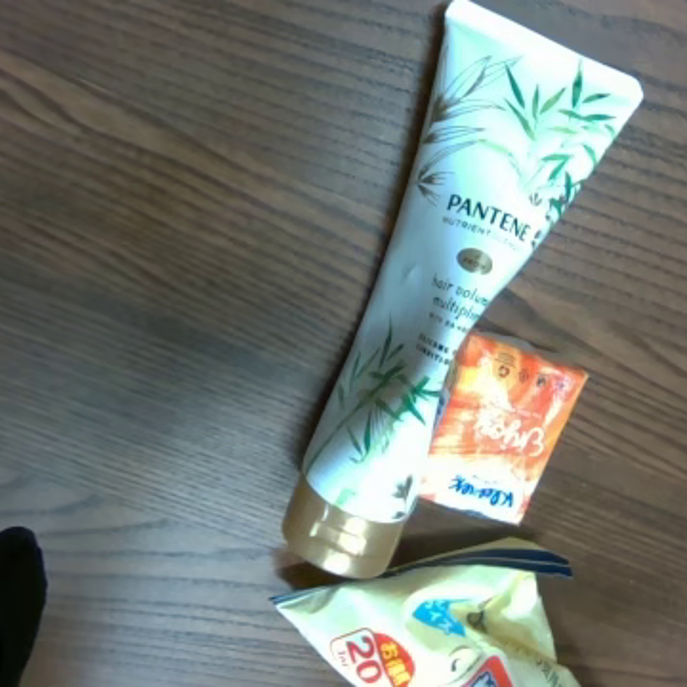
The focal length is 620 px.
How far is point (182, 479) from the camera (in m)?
0.278
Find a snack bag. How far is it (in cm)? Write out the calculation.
Pixel: (434, 626)
Opposite edges: (279, 612), (542, 612)
Size in pixels = 542 - 279 = 263 px
Actual size ≈ 12.8 cm
Distance = focal length * actual size / size in pixels = 620 * 12.8 / 263 = 30.2 cm
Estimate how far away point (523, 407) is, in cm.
24.9
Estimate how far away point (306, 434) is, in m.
0.276
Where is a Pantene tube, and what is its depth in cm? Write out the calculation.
Pixel: (531, 107)
Opposite edges: (307, 558), (550, 40)
Size in pixels = sqrt((550 - 307)^2 + (558 - 40)^2) = 572 px
Actual size ≈ 21.0 cm
Distance = focal length * actual size / size in pixels = 620 * 21.0 / 572 = 22.8 cm
